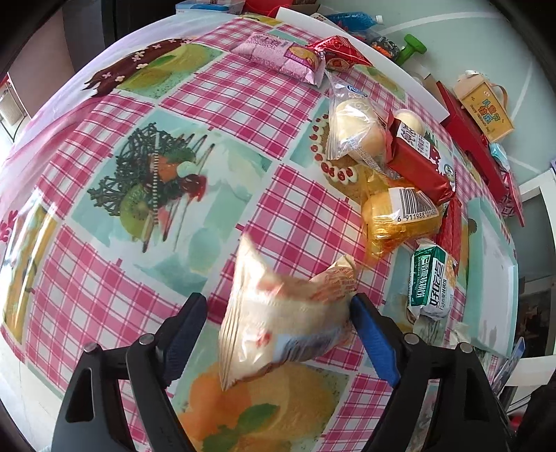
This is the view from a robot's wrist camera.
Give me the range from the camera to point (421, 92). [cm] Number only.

28.0

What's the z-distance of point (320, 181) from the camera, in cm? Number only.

16.7

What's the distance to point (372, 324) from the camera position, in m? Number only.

0.082

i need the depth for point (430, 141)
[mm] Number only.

259

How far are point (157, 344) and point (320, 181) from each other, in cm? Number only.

15.6

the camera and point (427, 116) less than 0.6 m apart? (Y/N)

Y

